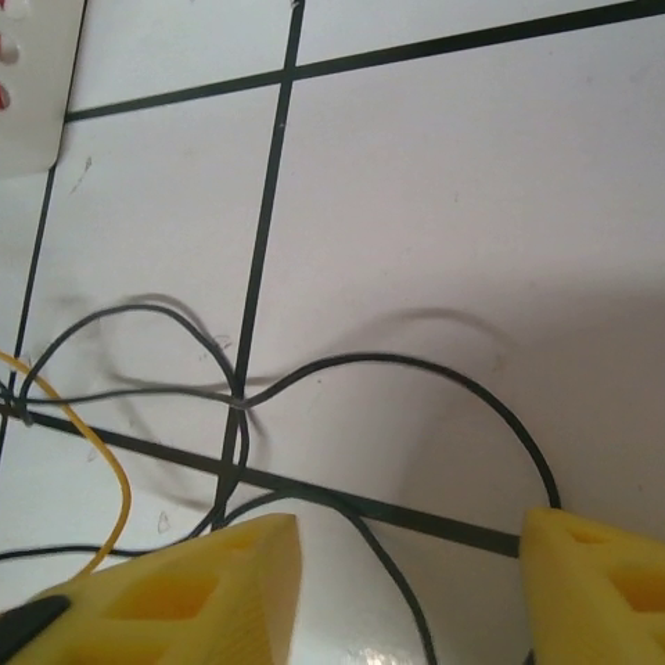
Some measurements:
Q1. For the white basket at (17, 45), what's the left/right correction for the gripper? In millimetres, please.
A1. 120 mm to the left

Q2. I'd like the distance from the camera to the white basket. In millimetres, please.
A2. 166 mm

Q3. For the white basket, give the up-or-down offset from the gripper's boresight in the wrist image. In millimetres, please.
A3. 79 mm up

